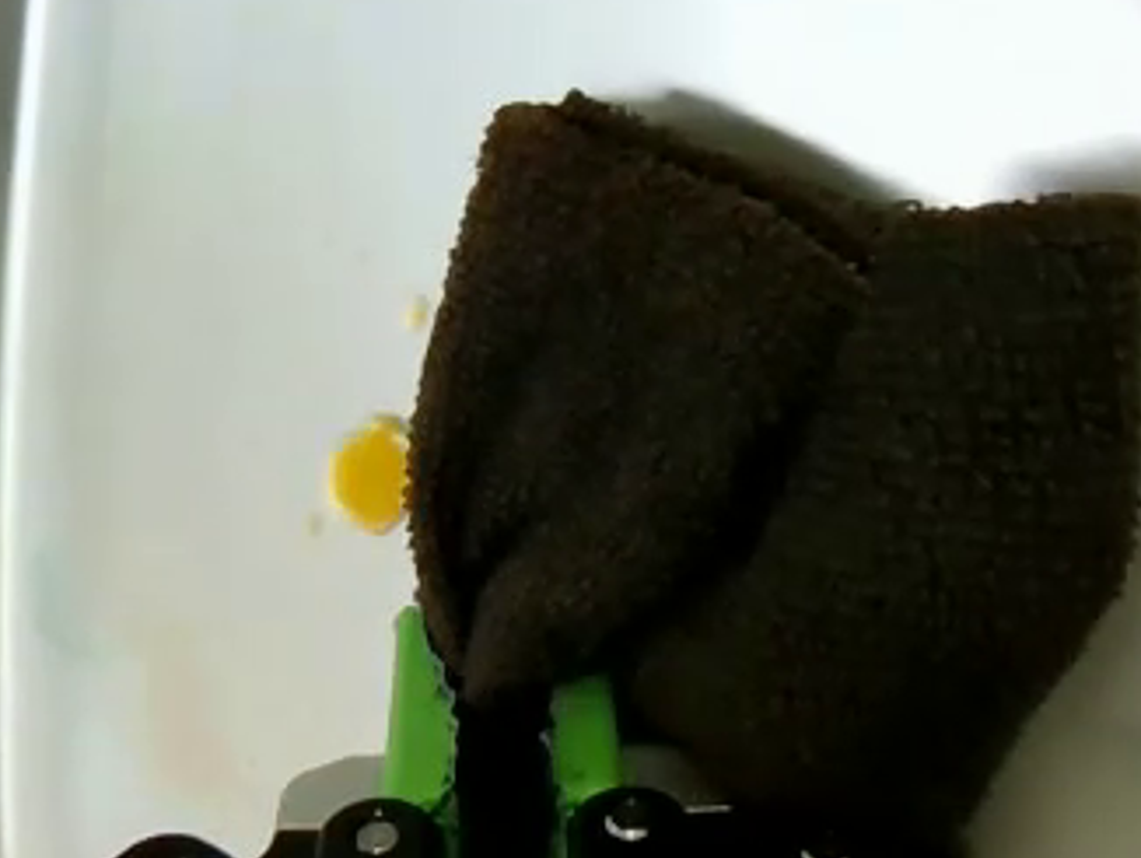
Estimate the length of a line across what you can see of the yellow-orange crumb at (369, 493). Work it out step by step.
Real span ≈ 1.7 cm
Edges: (369, 421), (369, 534)
Span in pixels = 534 − 421 = 113 px
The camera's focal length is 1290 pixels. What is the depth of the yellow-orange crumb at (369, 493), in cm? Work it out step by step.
Distance = focal length × real span ÷ span in pixels = 1290 × 1.7 ÷ 113 = 19.4 cm
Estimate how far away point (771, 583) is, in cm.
12.0
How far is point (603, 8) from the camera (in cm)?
14.6
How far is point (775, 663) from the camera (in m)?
0.12
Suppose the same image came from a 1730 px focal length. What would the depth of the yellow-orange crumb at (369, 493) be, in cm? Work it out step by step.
Distance = focal length × real span ÷ span in pixels = 1730 × 1.7 ÷ 113 = 26.0 cm
